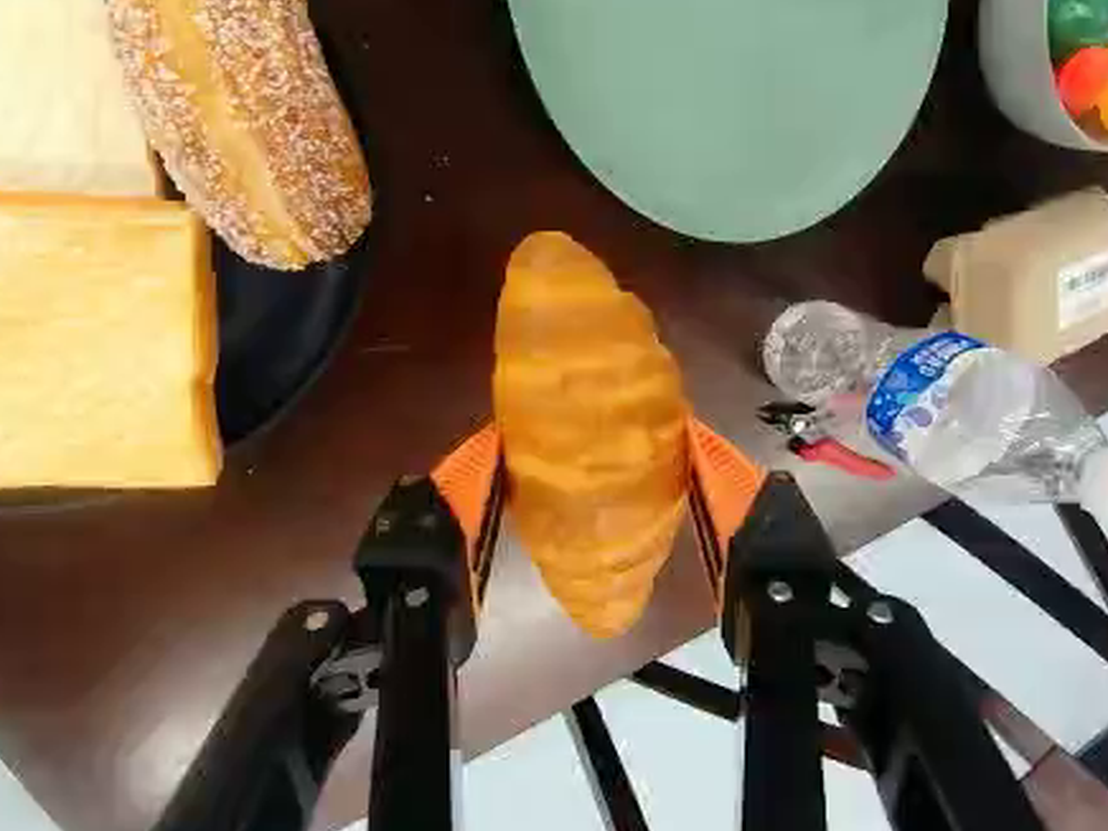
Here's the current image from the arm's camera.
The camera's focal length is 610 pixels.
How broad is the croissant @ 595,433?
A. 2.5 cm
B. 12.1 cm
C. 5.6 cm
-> C
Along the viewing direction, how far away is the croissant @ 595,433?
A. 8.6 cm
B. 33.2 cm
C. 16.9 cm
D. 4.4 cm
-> C
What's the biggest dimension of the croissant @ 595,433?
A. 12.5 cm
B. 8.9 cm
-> A
